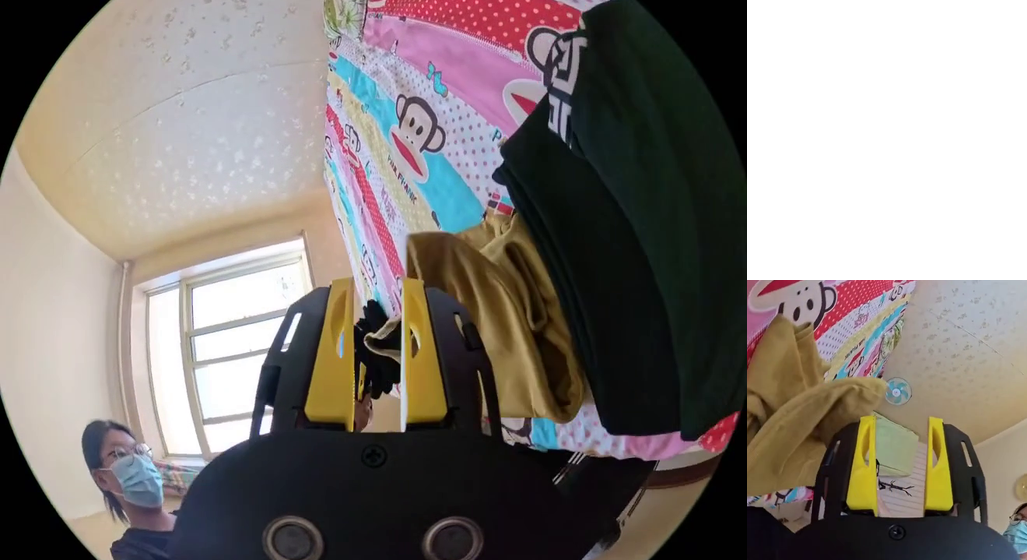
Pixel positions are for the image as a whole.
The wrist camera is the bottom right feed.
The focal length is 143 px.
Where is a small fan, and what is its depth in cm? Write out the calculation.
Location: (897, 392)
Edges: (898, 377), (898, 405)
Size in the image = 405 - 377 = 28 px
Actual size ~ 36.5 cm
Distance from the camera = focal length * actual size / size in the image = 143 * 36.5 / 28 = 186.4 cm
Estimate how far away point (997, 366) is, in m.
1.475
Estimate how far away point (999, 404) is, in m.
1.939
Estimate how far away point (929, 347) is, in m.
1.503
